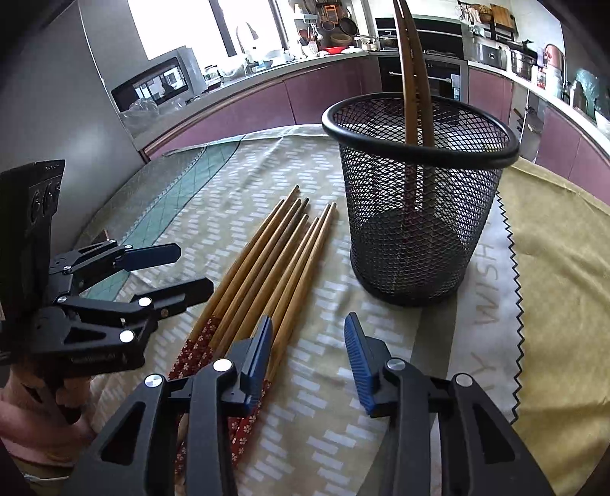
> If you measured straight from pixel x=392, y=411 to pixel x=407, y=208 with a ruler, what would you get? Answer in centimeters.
About 7.3 centimetres
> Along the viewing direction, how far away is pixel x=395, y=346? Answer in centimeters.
About 11.6 centimetres
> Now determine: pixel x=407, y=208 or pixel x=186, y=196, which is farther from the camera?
Pixel x=186, y=196
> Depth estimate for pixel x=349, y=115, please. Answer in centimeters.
About 10.3 centimetres
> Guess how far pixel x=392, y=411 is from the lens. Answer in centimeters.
About 6.4 centimetres
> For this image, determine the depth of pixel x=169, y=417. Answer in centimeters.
About 5.7 centimetres
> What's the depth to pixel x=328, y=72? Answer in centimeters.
About 111.3 centimetres
